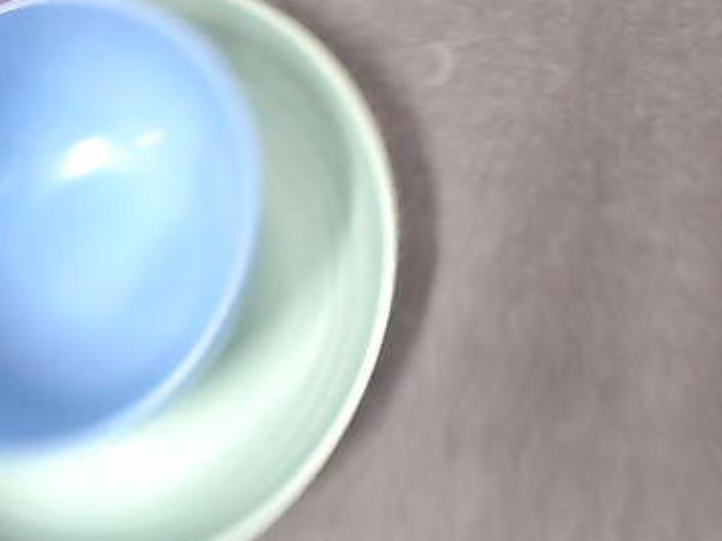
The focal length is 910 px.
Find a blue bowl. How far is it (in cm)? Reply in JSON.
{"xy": [37, 210], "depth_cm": 32.8}
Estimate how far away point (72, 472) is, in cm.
30.4
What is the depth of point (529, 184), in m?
0.284
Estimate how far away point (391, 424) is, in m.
0.280
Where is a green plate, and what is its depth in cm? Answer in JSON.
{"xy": [104, 523], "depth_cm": 29.3}
